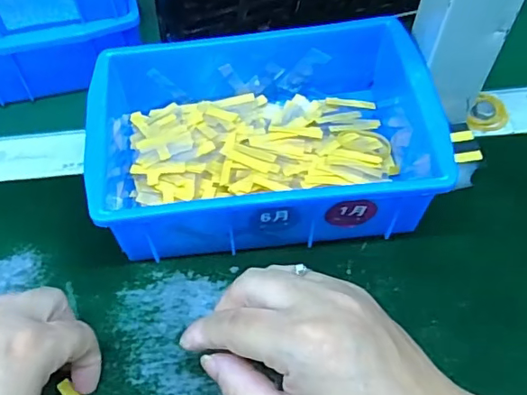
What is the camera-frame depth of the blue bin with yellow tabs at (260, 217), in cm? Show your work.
Edge pixels: (83, 168), (449, 123)
Real size across the view ≈ 23.5 cm
Apparent size = √((449 - 83)² + (168 - 123)²) = 369 px
Focal length ≈ 530 px
Distance = focal length × real size / apparent size = 530 × 23.5 / 369 = 33.8 cm
